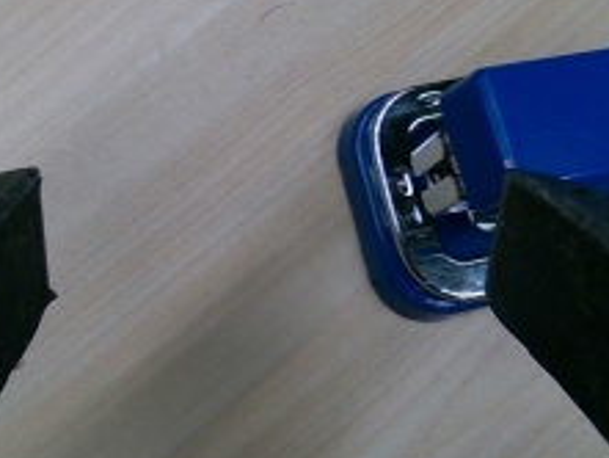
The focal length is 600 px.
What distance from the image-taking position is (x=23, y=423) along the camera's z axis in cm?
13.7

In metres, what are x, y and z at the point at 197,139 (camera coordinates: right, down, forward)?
(-0.029, -0.024, 0.156)

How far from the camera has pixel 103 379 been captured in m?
0.14

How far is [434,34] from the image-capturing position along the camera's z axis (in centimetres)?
17.1

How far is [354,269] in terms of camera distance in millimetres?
155

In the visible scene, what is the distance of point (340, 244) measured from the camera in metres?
0.16

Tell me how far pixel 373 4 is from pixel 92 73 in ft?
0.27

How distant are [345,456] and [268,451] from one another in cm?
1.8

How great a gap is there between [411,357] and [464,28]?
0.09 metres

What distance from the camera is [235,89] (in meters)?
0.16

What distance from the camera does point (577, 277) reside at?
8.6 cm

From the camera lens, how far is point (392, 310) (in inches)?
6.09

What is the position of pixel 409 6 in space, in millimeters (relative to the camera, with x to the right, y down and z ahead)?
(29, -63, 172)

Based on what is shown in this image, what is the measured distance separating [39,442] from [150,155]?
7.5cm

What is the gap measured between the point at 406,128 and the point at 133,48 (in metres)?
0.08

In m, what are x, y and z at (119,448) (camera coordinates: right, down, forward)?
(-0.044, 0.052, 0.139)

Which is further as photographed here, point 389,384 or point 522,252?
point 389,384

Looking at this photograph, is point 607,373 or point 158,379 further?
point 158,379

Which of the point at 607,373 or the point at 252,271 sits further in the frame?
the point at 252,271

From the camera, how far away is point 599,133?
0.13 metres

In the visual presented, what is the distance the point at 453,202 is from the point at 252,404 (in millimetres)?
68
